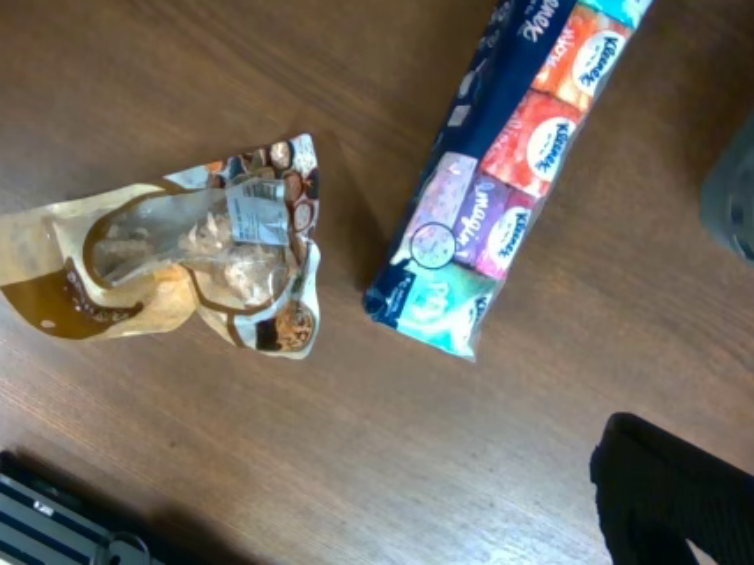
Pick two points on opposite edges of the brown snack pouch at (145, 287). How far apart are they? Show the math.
Actual size: about 17.7 cm
Edges: (27, 320), (314, 242)
Size in pixels = sqrt((314 - 27)^2 + (320 - 242)^2) = 297 px
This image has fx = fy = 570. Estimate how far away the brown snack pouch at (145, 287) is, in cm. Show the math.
Depth = focal length * actual size / size in pixels = 570 * 17.7 / 297 = 34.0 cm
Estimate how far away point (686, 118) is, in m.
0.378
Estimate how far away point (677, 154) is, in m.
0.382
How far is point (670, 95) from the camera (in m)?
0.376
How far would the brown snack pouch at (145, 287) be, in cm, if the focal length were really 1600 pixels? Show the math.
Depth = focal length * actual size / size in pixels = 1600 * 17.7 / 297 = 95.4 cm
